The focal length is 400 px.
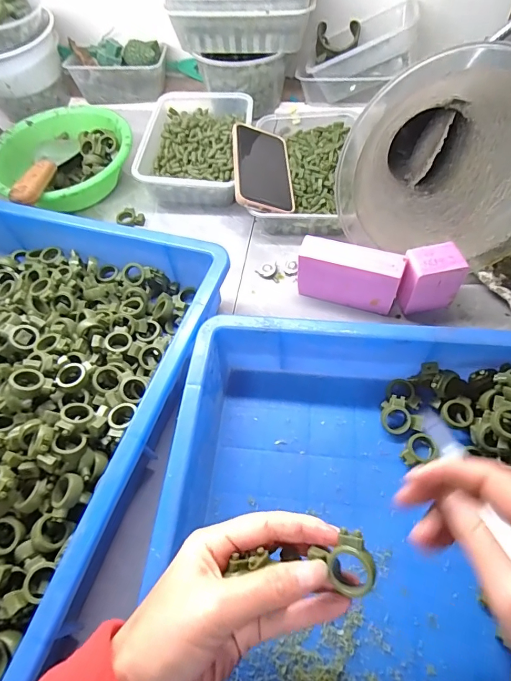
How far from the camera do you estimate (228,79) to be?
617mm

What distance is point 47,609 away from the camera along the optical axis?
0.27 meters

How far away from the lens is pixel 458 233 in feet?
1.54

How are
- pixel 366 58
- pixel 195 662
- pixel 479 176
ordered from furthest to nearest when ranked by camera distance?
pixel 366 58, pixel 479 176, pixel 195 662

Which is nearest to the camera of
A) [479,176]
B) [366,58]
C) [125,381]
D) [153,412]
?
[153,412]

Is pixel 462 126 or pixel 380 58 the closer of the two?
pixel 462 126

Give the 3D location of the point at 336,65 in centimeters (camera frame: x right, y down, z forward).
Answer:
(12.4, -42.2, 62.1)

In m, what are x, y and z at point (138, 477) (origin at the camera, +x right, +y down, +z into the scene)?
(-0.110, 0.129, 0.380)

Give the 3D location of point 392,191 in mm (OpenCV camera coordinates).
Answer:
(169, -184, 498)

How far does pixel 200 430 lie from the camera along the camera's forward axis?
13.27 inches

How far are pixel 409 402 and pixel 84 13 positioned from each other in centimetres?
83.6

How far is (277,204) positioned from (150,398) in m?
0.30

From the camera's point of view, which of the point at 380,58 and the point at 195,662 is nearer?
the point at 195,662

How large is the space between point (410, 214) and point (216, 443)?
1.173 ft

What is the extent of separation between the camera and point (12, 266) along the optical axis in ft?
1.63

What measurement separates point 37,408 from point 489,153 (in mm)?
538

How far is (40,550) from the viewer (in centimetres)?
30.6

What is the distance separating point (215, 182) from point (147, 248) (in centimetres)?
15.7

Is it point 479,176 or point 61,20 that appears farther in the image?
point 61,20

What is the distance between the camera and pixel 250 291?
1.616 ft

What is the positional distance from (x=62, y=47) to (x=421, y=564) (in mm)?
909

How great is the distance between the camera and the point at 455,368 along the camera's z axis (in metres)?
0.38

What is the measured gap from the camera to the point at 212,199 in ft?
1.82
